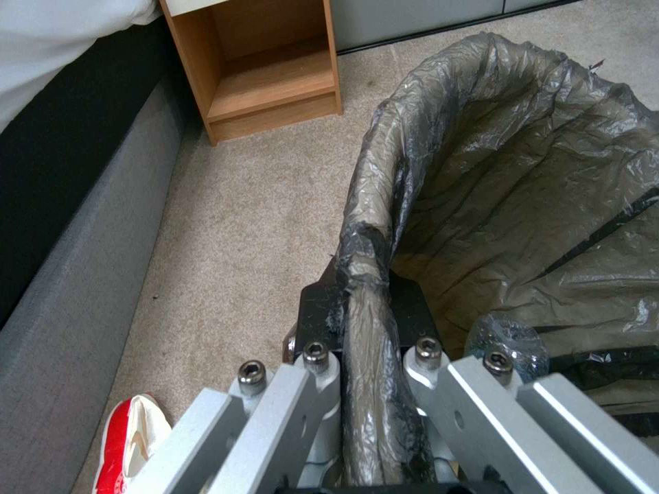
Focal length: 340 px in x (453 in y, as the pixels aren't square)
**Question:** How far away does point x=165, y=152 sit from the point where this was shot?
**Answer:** 83 cm

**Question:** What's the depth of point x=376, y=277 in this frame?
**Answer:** 11 cm

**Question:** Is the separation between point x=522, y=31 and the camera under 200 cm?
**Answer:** yes

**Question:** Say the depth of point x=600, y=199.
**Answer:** 18 cm

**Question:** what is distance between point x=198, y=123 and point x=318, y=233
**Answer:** 57 cm

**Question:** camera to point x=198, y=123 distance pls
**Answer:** 102 cm

